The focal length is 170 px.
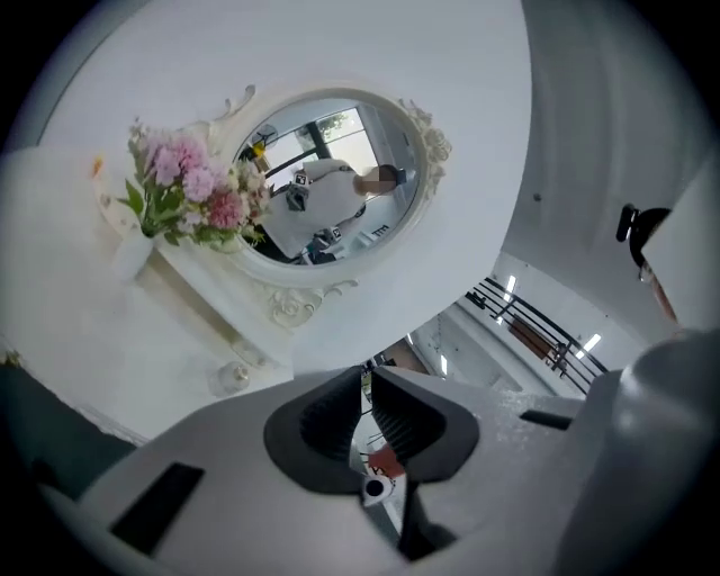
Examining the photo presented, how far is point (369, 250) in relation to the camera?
0.515 m

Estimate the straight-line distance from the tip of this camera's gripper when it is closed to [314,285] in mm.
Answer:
413

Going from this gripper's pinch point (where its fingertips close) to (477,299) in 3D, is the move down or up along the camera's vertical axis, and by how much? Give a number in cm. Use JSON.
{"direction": "down", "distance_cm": 22.0}

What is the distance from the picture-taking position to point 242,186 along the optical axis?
0.379 meters

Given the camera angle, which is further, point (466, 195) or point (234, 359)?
point (466, 195)

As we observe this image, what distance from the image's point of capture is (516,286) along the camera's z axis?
3083mm

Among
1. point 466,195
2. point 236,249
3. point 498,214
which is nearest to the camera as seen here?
point 236,249

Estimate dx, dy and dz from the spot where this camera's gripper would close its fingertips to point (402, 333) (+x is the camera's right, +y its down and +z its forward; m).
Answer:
(0.212, 0.213, 0.801)

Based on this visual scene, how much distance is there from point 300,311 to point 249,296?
6.42 inches

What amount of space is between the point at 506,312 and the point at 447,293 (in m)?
2.666

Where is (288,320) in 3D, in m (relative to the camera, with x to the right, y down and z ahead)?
(-0.239, 0.111, 0.519)

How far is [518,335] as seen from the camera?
86.21 inches

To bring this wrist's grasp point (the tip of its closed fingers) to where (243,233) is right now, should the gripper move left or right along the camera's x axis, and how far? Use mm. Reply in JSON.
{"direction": "left", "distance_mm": 218}

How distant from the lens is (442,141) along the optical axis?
36.6cm

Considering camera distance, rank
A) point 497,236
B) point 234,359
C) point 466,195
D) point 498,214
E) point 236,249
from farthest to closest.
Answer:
1. point 497,236
2. point 498,214
3. point 466,195
4. point 234,359
5. point 236,249

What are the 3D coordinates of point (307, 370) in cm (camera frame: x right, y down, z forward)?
(-26.4, 41.0, 74.8)

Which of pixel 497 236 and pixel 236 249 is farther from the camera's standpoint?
pixel 497 236

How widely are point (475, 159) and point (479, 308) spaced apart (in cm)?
263.7

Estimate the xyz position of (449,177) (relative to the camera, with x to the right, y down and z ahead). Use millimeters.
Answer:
(276, -346, 453)

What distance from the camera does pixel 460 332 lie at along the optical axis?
261.2 cm

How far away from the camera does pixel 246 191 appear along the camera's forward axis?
395 millimetres

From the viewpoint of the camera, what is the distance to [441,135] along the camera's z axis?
35.6 centimetres

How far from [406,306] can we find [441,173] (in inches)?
21.63

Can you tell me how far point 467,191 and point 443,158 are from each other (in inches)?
7.73

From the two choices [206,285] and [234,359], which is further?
[234,359]

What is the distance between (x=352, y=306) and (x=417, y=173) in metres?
0.487

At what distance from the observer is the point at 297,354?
0.645m
